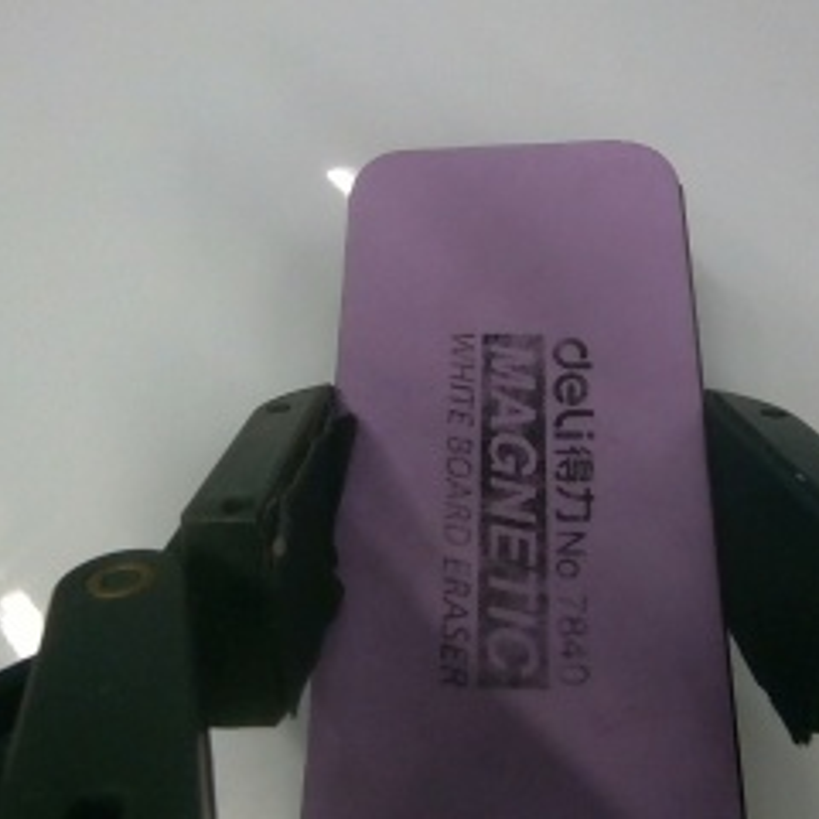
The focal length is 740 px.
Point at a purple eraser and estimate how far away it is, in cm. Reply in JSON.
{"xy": [520, 680], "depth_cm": 7.9}
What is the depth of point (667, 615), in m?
0.08
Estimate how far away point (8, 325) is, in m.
0.14
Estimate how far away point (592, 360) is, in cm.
9.0
